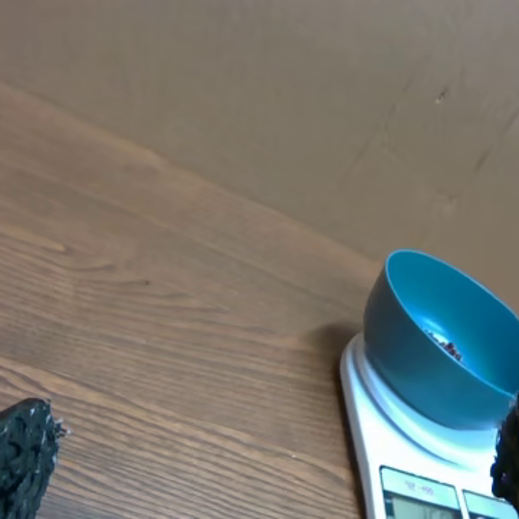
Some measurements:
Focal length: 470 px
Q: fingertip offset to the white scale @ (423,460) in gripper frame? Use cm.

right: 10.0 centimetres / down: 20.7 centimetres / forward: 17.0 centimetres

Is the blue bowl @ (433,309) less than 20 centimetres from where the fingers end?

no

